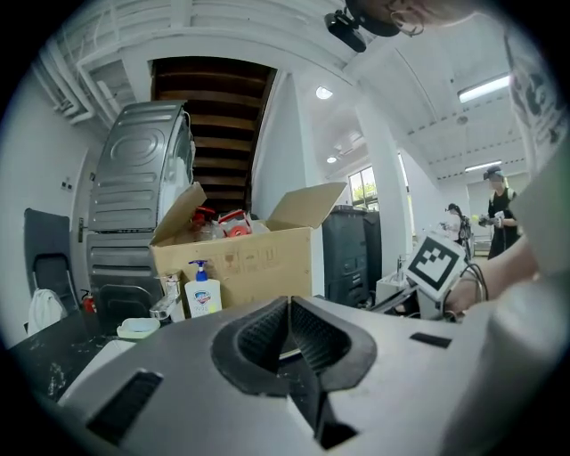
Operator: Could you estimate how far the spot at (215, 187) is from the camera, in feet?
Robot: approx. 6.5 feet
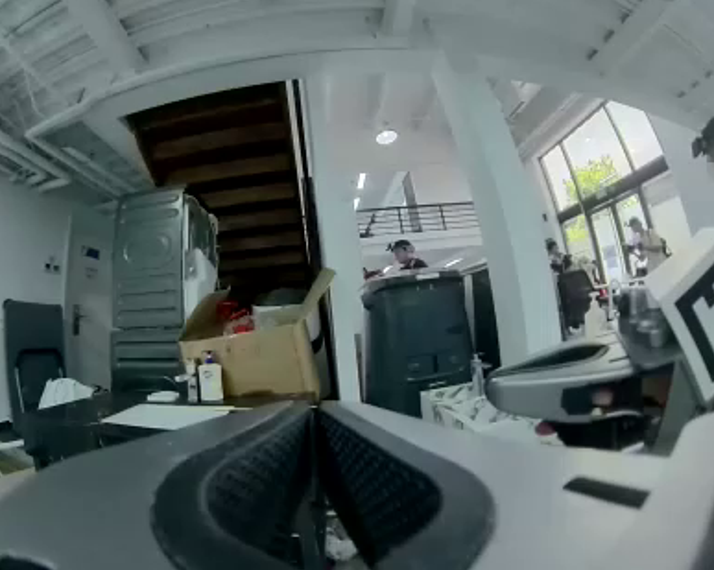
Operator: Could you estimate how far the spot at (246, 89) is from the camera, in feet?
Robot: approx. 5.5 feet
